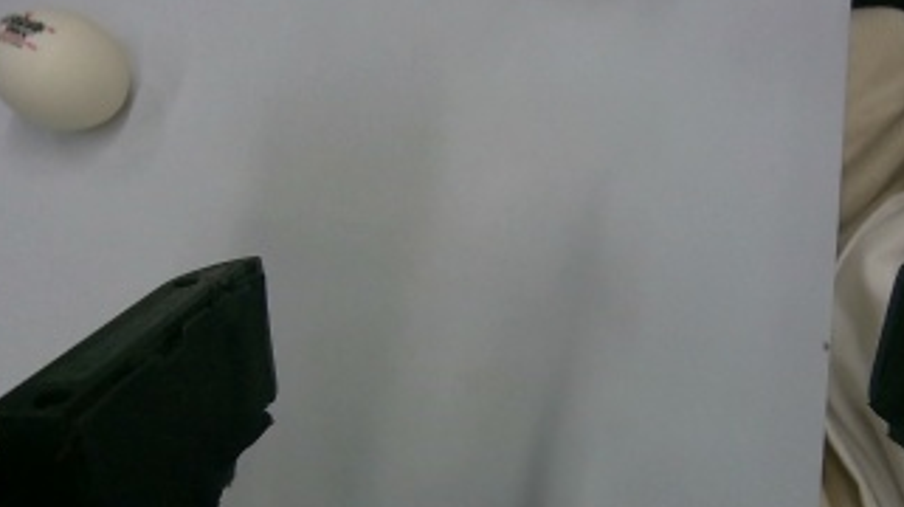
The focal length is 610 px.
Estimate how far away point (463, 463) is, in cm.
19.8
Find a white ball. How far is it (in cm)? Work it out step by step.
Pixel: (57, 66)
Edges: (59, 12), (59, 128)
Span in the image = 128 − 12 = 116 px
Real span ≈ 3.7 cm
Distance = focal length × real span ÷ span in the image = 610 × 3.7 ÷ 116 = 19.5 cm
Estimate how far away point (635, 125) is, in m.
0.227
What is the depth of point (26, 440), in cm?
5.4
